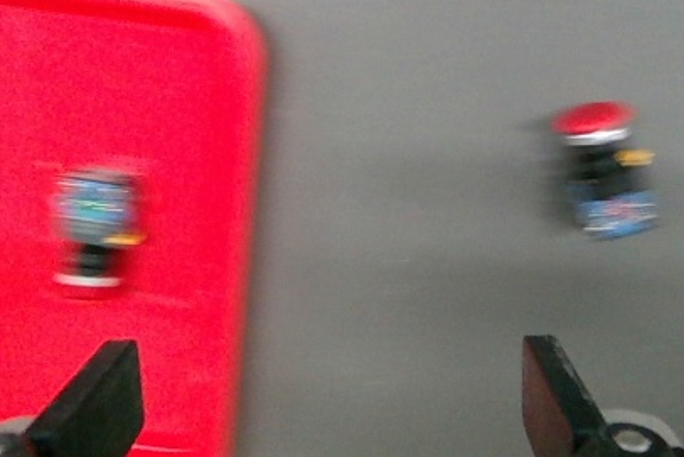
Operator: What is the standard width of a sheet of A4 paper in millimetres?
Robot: A standard sheet of A4 paper is 210 millimetres wide.
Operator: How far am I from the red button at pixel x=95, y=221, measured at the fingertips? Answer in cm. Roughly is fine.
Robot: 27
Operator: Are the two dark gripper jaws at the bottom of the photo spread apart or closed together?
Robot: The gripper jaws are spread apart.
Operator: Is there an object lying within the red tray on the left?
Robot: Yes, there is.
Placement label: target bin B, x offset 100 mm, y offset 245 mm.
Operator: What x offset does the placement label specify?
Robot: The placement label specifies an x offset of 100 mm.
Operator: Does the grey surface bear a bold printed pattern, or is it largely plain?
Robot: The grey surface is largely plain.
